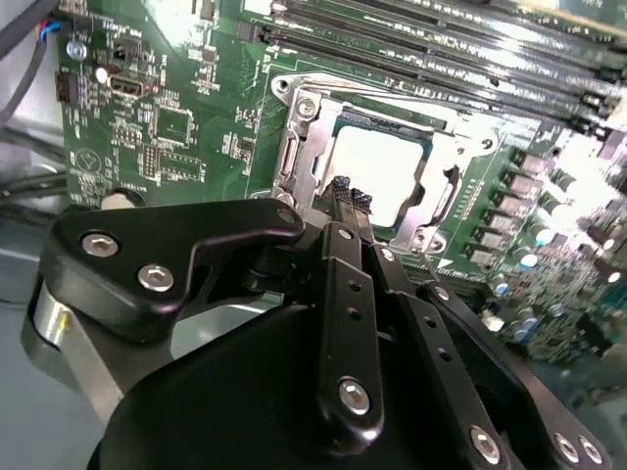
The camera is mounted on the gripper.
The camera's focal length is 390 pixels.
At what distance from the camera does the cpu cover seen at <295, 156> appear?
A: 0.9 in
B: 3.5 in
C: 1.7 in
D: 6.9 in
D: 6.9 in
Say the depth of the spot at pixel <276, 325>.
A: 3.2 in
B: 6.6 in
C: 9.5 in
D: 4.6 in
A: 3.2 in
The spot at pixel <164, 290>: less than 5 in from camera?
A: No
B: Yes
B: Yes
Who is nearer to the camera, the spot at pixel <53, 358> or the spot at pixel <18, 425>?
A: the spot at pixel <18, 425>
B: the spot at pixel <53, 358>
B: the spot at pixel <53, 358>
